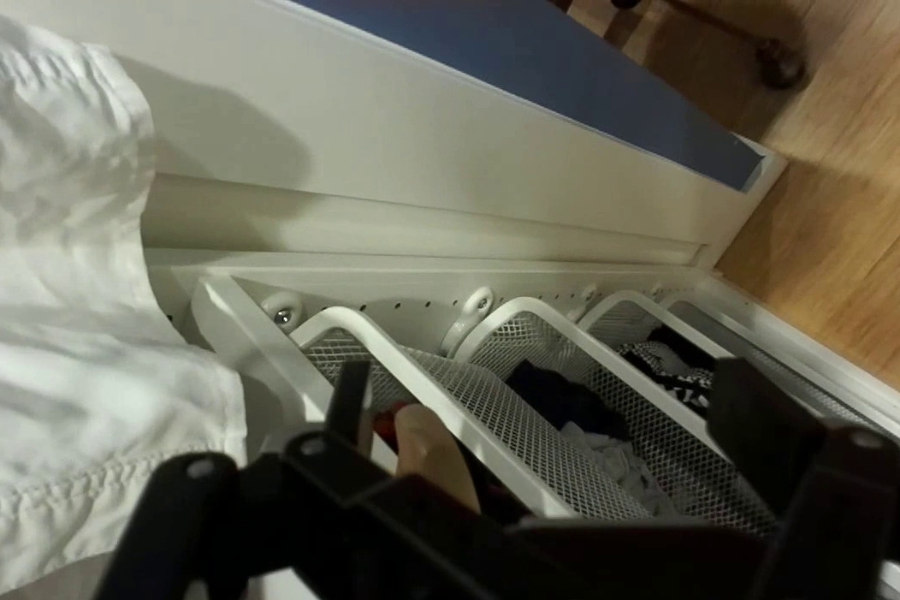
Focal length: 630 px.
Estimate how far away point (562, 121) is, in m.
0.457
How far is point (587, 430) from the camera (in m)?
0.517
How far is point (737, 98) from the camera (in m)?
1.031
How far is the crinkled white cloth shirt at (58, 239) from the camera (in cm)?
19.5
